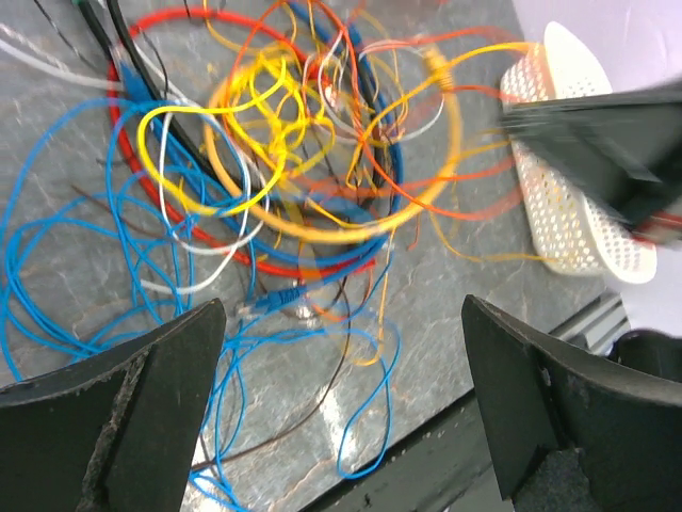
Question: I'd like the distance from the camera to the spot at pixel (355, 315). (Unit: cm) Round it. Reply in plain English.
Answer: Measured from the camera, the spot at pixel (355, 315) is 33 cm away.

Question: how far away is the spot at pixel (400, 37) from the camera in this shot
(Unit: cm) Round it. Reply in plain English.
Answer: The spot at pixel (400, 37) is at a depth of 47 cm.

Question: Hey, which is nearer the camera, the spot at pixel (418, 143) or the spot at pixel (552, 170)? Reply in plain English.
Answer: When the spot at pixel (418, 143) and the spot at pixel (552, 170) are compared by distance to the camera, the closer is the spot at pixel (552, 170).

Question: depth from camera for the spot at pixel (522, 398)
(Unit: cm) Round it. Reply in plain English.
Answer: The distance from the camera to the spot at pixel (522, 398) comes out to 10 cm.

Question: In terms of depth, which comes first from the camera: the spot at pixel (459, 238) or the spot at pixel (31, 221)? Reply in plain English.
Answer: Of the two, the spot at pixel (459, 238) and the spot at pixel (31, 221), the one nearest the camera is the spot at pixel (31, 221).

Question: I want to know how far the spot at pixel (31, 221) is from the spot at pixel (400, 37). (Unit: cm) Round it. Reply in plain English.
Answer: distance from the spot at pixel (31, 221) to the spot at pixel (400, 37) is roughly 41 cm

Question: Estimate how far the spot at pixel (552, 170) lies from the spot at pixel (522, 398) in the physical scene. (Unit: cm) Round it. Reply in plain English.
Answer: Going straight from the spot at pixel (522, 398) to the spot at pixel (552, 170) covers 16 cm.

